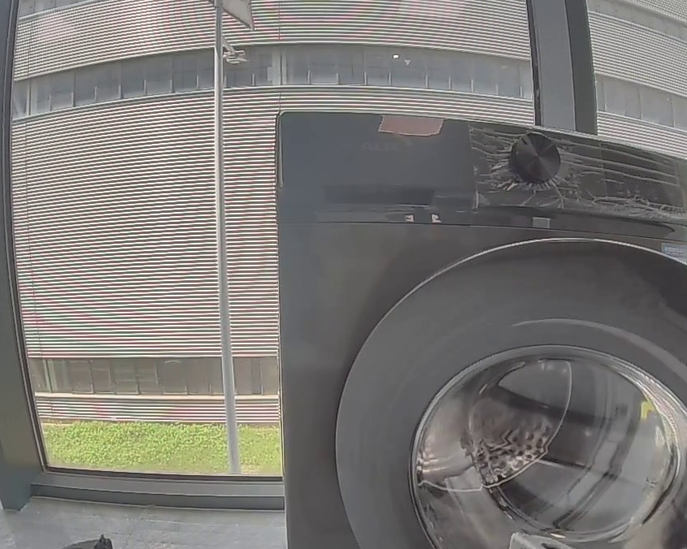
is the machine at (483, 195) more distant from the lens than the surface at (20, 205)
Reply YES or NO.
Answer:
NO
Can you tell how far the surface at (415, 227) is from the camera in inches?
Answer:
18.7 inches
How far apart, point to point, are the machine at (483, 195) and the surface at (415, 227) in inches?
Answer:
3.5 inches
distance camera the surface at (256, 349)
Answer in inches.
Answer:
41.3 inches
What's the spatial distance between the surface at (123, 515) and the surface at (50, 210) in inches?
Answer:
33.3 inches
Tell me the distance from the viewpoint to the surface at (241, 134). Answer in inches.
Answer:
39.7 inches
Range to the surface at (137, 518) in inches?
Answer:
35.8 inches
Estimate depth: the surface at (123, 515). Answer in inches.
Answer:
35.9 inches
